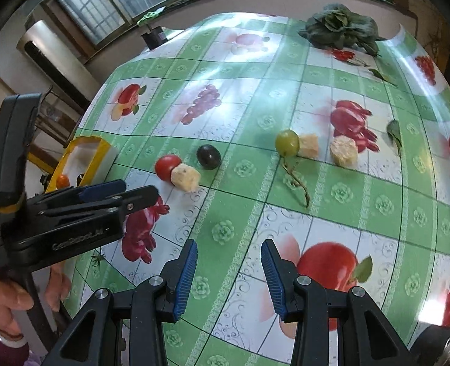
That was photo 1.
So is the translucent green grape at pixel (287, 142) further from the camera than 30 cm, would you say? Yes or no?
No

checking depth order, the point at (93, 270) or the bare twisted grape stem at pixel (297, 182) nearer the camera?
The bare twisted grape stem at pixel (297, 182)

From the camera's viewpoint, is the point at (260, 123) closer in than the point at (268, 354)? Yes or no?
No

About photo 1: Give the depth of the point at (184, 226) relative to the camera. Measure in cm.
19.0 cm

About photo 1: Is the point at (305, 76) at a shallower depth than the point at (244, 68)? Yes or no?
Yes

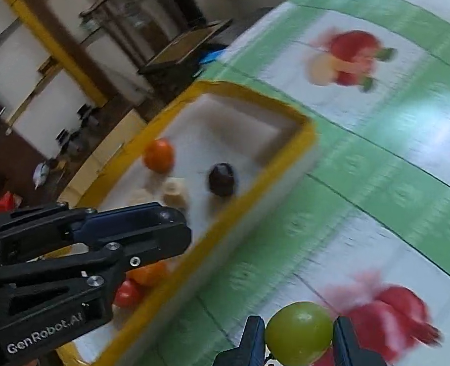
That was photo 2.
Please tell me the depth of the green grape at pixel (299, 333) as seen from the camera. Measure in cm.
10.0 cm

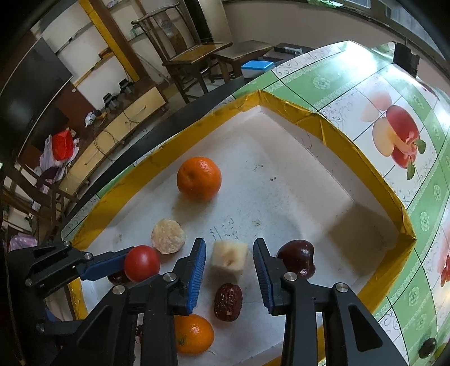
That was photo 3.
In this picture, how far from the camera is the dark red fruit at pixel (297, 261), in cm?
10.0 cm

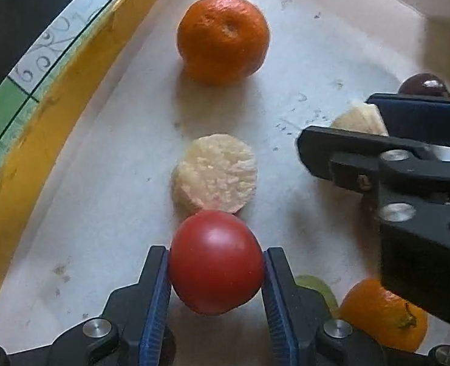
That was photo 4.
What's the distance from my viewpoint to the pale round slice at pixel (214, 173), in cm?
13.3 cm

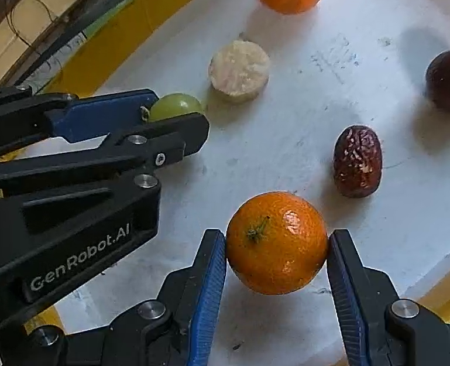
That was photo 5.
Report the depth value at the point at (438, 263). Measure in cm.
12.8 cm

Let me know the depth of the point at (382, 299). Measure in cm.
8.1 cm

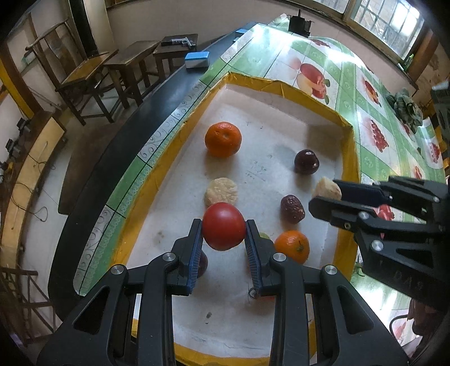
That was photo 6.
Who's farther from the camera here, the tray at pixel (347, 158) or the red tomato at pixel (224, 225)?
The tray

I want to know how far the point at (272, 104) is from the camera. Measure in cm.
21.5 cm

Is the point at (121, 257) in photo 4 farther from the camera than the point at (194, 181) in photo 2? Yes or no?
No

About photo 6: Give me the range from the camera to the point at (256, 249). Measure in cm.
8.8 cm

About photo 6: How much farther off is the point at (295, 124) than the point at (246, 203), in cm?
4.3 cm

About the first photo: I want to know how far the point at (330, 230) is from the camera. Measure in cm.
14.4 cm

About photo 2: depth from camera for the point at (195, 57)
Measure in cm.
141.2 cm

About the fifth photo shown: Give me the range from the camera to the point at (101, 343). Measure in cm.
7.7 cm

